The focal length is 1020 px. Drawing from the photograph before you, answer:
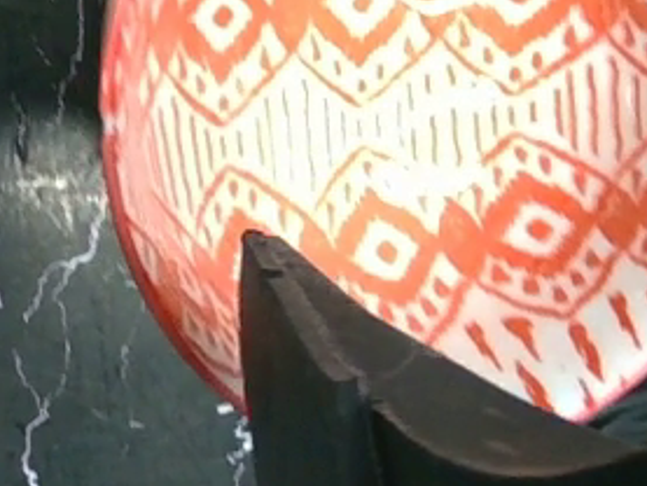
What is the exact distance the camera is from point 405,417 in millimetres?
82

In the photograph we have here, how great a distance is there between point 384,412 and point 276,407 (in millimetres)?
15

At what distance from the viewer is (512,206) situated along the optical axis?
7.57 inches

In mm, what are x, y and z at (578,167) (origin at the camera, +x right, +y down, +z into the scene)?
(44, -14, 191)

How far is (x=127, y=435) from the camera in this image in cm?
27.3

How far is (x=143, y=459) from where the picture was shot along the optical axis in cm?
27.7

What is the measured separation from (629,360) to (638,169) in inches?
1.29

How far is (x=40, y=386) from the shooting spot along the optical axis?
0.849 ft

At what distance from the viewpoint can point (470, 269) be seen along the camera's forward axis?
0.190 m

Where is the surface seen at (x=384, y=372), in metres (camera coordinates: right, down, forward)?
(0.005, 0.011, 0.094)

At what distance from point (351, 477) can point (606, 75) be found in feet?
0.444

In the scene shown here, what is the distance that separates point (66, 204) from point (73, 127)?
2.0 cm

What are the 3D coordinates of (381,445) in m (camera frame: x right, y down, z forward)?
(0.004, 0.014, 0.074)

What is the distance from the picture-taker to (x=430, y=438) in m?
0.076

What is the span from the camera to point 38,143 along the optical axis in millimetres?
238

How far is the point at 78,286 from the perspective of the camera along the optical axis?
0.254 m
